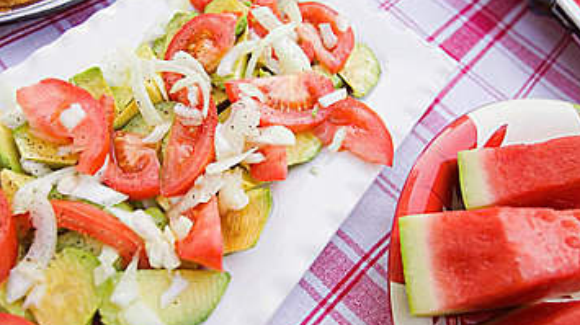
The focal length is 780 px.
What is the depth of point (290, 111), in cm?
49.4
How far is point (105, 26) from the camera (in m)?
0.528
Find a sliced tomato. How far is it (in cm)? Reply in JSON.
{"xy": [286, 98], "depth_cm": 49.7}
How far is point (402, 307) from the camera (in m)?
0.421
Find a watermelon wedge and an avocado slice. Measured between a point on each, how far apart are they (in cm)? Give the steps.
Watermelon wedge: at (513, 257), depth: about 40.4 cm
Avocado slice: at (151, 309), depth: about 39.6 cm
Gap in the image plane: about 18.9 cm
Depth gap = 40.4 - 39.6 = 0.8 cm
Straight-line distance = sqrt(gap in the image plane^2 + depth gap^2) = sqrt(18.9^2 + 0.8^2) = 18.9 cm
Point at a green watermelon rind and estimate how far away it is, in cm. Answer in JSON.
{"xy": [417, 265], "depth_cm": 42.1}
